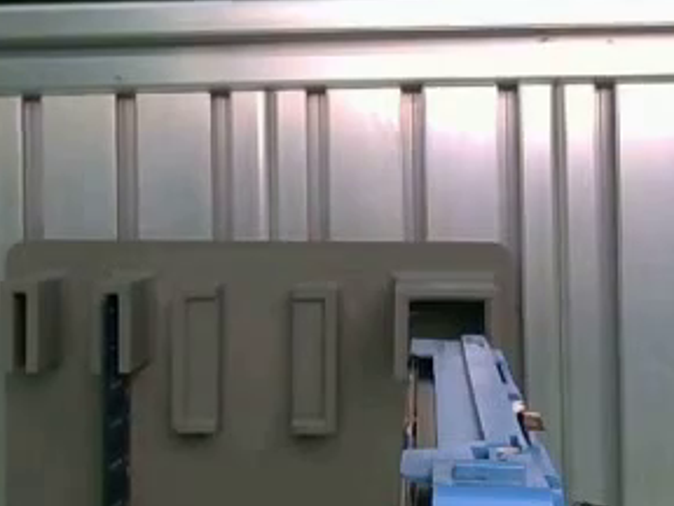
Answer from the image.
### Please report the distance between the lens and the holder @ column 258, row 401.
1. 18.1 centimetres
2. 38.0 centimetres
2

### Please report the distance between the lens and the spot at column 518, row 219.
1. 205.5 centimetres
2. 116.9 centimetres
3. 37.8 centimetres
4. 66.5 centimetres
3

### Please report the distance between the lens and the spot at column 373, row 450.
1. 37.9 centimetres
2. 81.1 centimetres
1

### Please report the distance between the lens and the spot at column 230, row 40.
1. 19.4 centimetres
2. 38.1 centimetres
2

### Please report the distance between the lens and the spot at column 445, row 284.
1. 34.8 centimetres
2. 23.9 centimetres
1

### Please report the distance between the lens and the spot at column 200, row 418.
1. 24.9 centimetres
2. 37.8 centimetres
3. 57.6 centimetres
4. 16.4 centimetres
2

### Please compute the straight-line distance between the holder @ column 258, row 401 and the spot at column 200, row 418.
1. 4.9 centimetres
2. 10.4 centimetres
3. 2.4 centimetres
3

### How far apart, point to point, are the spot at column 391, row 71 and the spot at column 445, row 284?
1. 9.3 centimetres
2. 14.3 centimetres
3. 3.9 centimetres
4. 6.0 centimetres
1

